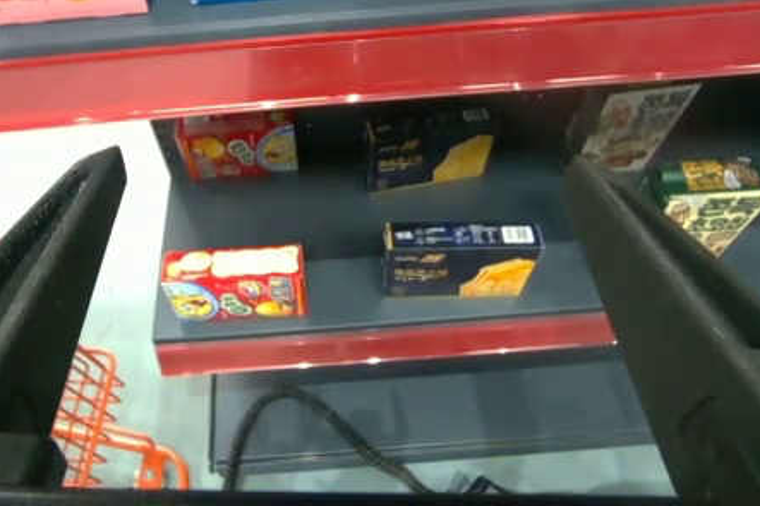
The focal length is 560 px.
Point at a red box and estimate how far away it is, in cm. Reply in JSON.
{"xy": [234, 280], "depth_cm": 65.4}
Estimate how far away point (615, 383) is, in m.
1.069
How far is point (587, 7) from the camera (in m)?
0.308
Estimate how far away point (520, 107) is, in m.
0.881
